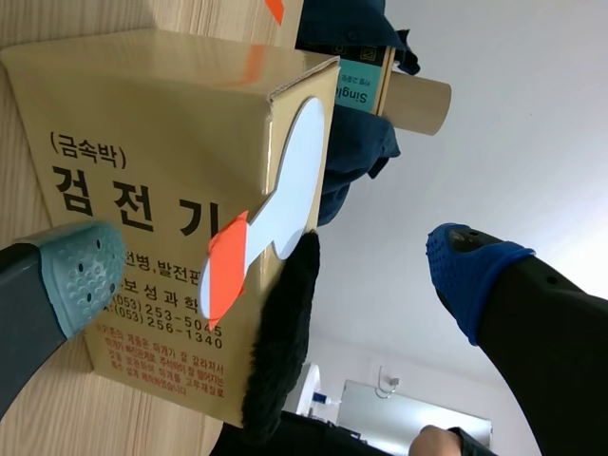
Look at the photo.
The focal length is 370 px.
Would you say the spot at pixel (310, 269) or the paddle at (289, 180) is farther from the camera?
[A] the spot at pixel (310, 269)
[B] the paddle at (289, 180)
A
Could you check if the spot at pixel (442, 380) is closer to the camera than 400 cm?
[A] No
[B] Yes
B
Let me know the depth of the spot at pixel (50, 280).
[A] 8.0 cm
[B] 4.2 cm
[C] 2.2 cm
A
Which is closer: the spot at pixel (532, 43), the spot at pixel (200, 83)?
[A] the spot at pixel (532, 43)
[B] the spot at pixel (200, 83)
B
